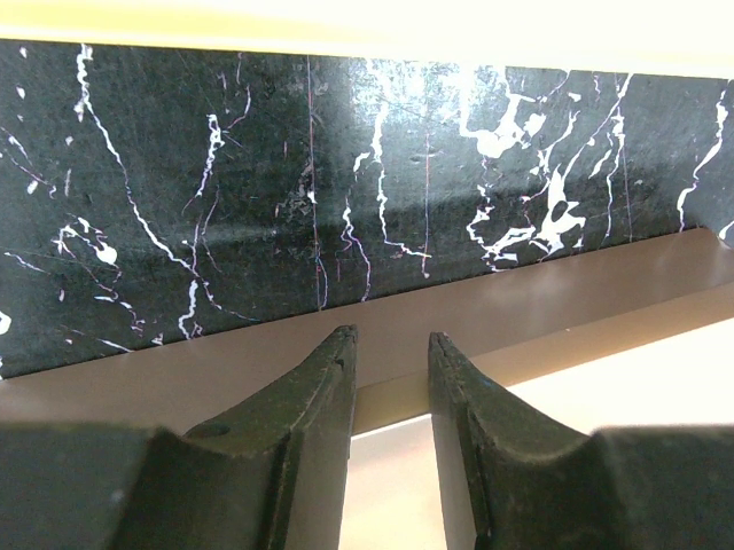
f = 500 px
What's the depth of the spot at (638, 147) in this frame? The spot at (638, 147) has a depth from the camera of 7 inches.
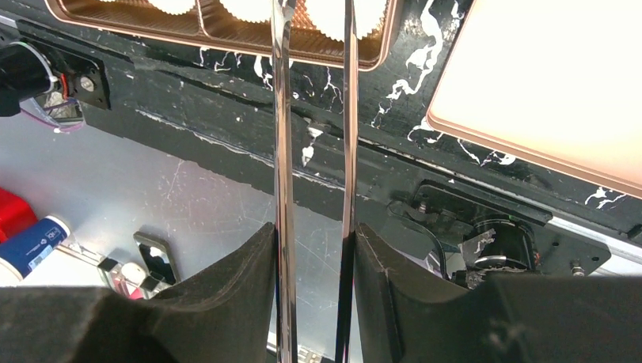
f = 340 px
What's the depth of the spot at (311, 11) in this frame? The spot at (311, 11) has a depth from the camera of 11 inches.
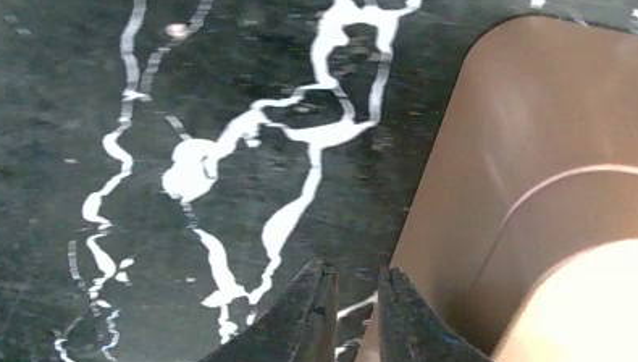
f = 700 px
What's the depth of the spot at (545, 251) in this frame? The spot at (545, 251) has a depth from the camera of 4 inches.
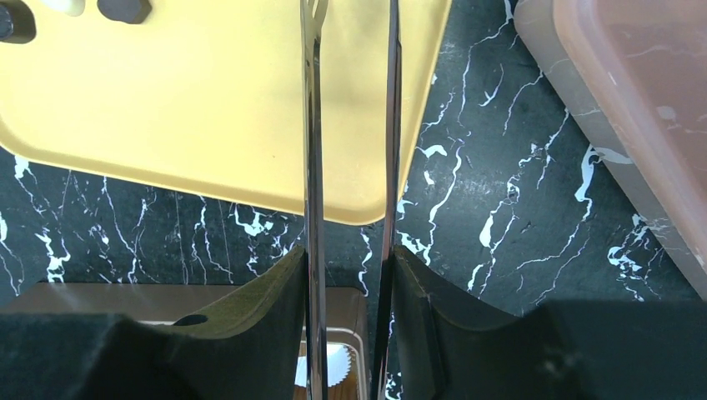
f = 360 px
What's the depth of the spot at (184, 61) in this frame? The spot at (184, 61) has a depth from the camera of 9 inches.
